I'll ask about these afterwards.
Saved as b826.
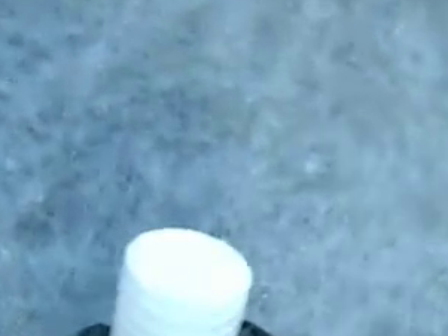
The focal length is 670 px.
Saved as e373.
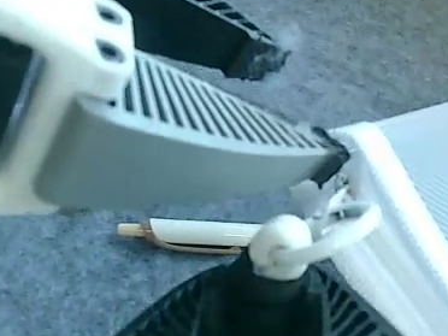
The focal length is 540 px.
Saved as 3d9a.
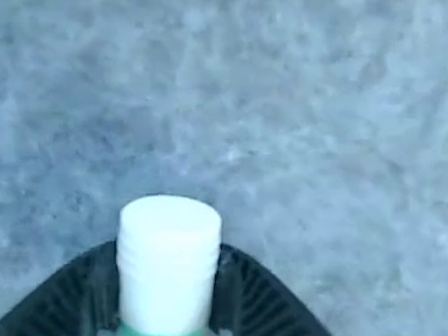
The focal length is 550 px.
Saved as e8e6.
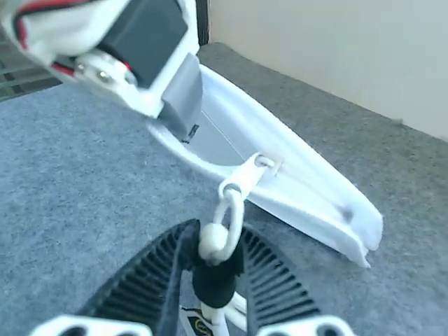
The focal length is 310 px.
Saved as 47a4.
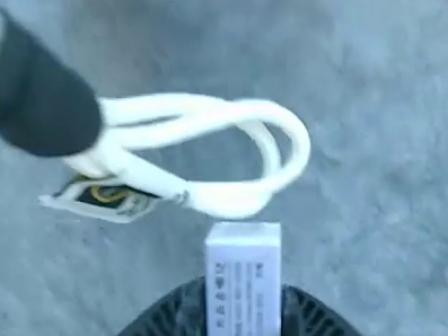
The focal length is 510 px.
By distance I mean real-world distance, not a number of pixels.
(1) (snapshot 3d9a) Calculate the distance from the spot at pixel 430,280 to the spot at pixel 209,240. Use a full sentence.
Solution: In the real scene, the spot at pixel 430,280 and the spot at pixel 209,240 are separated by 0.05 m, point to point.
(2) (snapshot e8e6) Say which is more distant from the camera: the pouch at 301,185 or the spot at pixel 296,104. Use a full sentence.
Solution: Between the pouch at 301,185 and the spot at pixel 296,104, the one lying at greater depth is the spot at pixel 296,104.
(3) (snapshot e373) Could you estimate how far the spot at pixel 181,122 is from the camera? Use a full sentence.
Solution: The camera sees the spot at pixel 181,122 at a depth of 0.10 m.
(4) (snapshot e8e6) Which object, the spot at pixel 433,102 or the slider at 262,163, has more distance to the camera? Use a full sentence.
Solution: Of the spot at pixel 433,102 and the slider at 262,163, the one farther from the camera is the spot at pixel 433,102.
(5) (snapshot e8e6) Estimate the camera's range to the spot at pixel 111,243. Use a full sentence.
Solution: From the lens, the spot at pixel 111,243 is about 0.29 m away.
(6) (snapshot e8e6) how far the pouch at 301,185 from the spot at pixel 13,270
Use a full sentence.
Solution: The pouch at 301,185 and the spot at pixel 13,270 are 0.27 m apart.
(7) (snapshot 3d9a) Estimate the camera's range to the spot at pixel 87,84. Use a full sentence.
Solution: The distance between the lens and the spot at pixel 87,84 is 0.11 m.
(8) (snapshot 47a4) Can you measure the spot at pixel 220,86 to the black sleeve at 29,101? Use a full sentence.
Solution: The direct distance between the spot at pixel 220,86 and the black sleeve at 29,101 works out to 0.13 m.
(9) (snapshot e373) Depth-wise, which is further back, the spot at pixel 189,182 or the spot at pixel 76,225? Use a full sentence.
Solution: Seen from the camera, of the spot at pixel 189,182 and the spot at pixel 76,225 the further one is the spot at pixel 76,225.
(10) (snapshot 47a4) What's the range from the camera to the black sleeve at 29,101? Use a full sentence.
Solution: Seen from the camera, the black sleeve at 29,101 lies at a depth of 0.12 m.
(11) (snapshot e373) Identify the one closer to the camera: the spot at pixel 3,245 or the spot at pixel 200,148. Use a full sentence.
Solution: The spot at pixel 3,245 and the spot at pixel 200,148 differ in depth, and the closer of them is the spot at pixel 200,148.
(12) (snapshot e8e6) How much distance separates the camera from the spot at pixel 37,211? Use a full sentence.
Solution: The distance between the lens and the spot at pixel 37,211 is 0.32 m.
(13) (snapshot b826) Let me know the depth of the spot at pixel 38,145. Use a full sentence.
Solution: Measured from the camera, the spot at pixel 38,145 is 0.13 m away.
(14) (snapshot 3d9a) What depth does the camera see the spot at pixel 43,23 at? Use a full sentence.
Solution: The image puts the spot at pixel 43,23 at a depth of 0.10 m.
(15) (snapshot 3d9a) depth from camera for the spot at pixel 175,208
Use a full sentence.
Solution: The distance between the lens and the spot at pixel 175,208 is 0.11 m.
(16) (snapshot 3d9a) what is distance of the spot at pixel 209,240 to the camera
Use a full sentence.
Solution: As far as I can tell, the spot at pixel 209,240 is 0.11 m from the camera.
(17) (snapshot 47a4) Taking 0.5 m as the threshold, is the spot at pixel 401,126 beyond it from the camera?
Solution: no
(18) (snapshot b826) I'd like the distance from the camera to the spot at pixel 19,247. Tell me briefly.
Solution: The depth of the spot at pixel 19,247 is 0.13 m.
